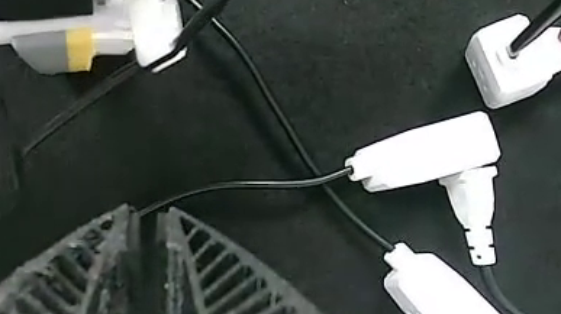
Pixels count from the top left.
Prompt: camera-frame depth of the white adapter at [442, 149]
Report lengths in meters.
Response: ~0.260 m

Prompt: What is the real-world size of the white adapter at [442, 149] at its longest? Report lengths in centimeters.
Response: ~5.8 cm

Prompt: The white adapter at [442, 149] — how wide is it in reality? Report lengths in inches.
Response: ~0.8 in

